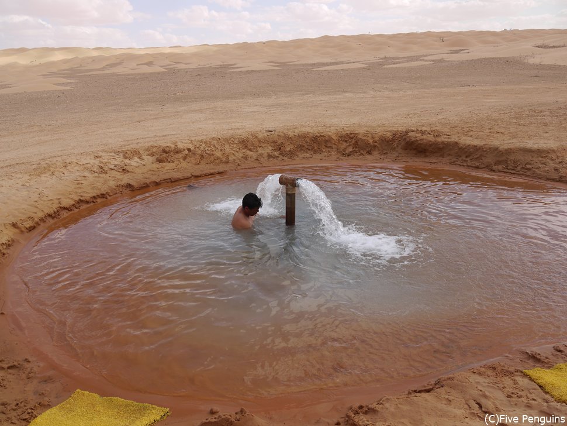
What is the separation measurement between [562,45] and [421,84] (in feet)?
51.8

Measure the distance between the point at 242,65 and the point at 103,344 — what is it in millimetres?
29460

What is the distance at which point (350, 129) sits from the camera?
34.0ft

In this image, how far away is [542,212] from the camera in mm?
6531

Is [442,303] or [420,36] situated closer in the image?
[442,303]

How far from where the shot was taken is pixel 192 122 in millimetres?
11977

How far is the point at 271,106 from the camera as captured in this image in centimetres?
1416

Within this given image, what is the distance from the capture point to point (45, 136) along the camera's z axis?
11.1 meters

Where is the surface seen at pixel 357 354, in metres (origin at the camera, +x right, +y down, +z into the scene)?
(0.62, 1.19, 3.83)

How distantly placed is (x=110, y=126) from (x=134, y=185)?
14.7 ft

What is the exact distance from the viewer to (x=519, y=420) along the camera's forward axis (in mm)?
2785

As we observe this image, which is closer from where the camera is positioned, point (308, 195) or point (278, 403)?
point (278, 403)

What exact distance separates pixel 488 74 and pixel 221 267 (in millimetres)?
17457

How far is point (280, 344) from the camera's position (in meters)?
4.05

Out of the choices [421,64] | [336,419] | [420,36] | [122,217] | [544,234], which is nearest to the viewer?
[336,419]

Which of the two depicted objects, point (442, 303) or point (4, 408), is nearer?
point (4, 408)

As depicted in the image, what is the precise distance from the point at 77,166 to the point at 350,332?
626cm

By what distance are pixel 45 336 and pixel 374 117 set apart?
30.1 ft

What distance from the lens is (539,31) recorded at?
43.3m

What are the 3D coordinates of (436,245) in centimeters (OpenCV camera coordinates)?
(192, 41, 574)

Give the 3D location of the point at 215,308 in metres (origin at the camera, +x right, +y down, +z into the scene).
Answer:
(-0.69, 0.97, 4.67)

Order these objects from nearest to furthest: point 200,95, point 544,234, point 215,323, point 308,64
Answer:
point 215,323 → point 544,234 → point 200,95 → point 308,64

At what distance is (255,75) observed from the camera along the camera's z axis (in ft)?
78.7
